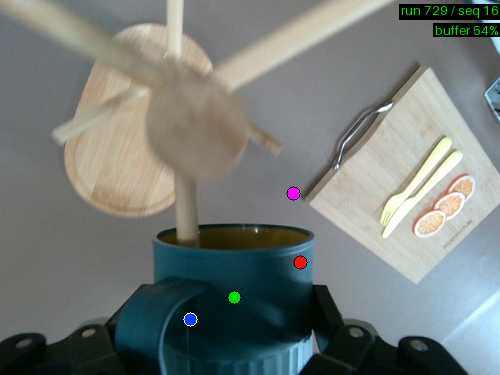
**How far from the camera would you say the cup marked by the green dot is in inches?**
Maybe 4.3in.

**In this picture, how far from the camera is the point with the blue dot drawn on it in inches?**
Roughly 4.4in from the viewpoint.

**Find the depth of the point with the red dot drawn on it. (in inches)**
Maybe 4.9in.

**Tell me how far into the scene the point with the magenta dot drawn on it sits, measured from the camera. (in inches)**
Roughly 17.1in from the viewpoint.

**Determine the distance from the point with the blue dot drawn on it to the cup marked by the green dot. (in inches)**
Around 0.7in.

